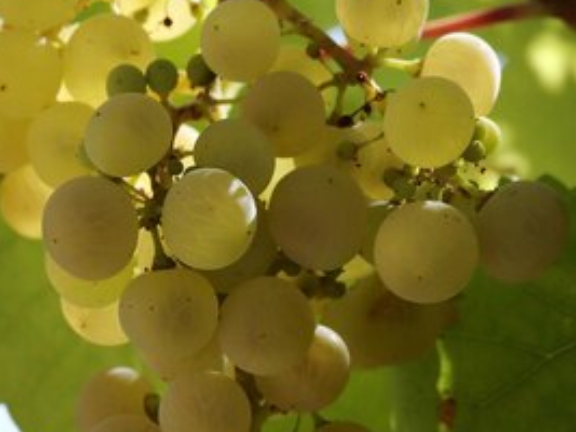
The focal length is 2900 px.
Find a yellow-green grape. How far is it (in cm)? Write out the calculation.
Location: (169, 316)
Endpoints: (154, 370), (184, 268)
Size in the image = √((184 - 154)² + (370 - 268)²) = 106 px
Real size ≈ 1.6 cm
Distance = focal length · real size / size in the image = 2900 · 1.6 / 106 = 43.8 cm
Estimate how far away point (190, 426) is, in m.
0.44
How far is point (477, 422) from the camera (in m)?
0.47
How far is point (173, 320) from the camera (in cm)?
43.4
